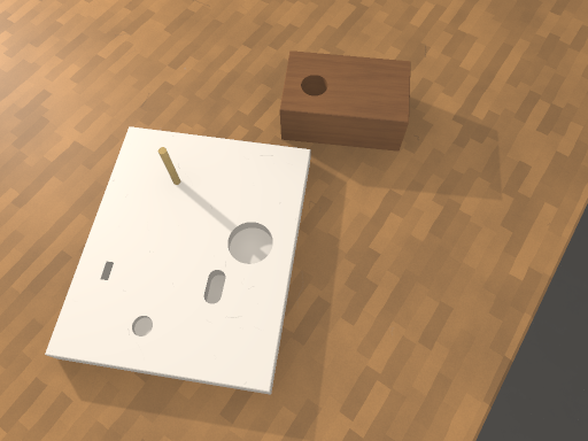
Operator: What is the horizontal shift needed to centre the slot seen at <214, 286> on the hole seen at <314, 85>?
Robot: 14.1 centimeters
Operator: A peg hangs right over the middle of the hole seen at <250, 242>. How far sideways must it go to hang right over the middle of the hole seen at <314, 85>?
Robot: 10.9 centimeters
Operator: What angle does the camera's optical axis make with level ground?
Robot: 65°
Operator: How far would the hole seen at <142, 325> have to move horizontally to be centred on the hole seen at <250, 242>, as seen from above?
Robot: 7.5 centimeters
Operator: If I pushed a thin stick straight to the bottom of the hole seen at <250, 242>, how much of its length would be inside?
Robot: 0.8 centimeters
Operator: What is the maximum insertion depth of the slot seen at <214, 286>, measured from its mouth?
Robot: 0.9 centimeters
